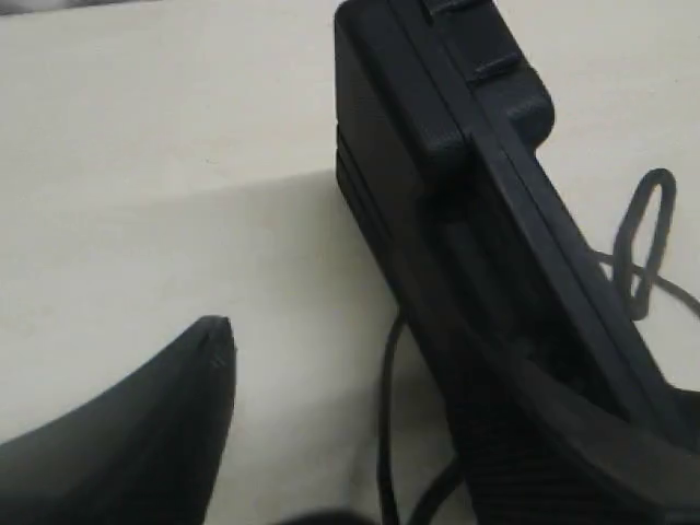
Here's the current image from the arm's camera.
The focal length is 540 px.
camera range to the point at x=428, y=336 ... 318 mm
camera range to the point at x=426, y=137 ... 199 mm
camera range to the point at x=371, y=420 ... 350 mm
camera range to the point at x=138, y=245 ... 360 mm
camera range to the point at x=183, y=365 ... 90 mm
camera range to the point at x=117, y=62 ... 406 mm
